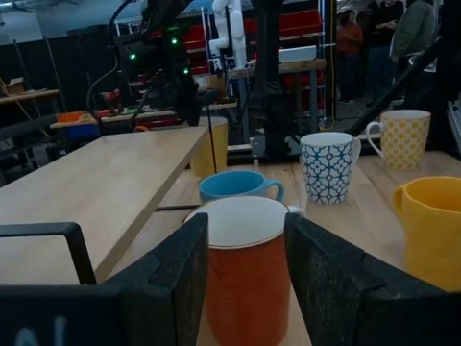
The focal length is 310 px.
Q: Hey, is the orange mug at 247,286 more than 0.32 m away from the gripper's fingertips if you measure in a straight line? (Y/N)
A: N
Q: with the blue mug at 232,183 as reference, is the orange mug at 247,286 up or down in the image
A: down
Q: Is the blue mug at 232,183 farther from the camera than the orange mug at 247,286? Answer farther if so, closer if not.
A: farther
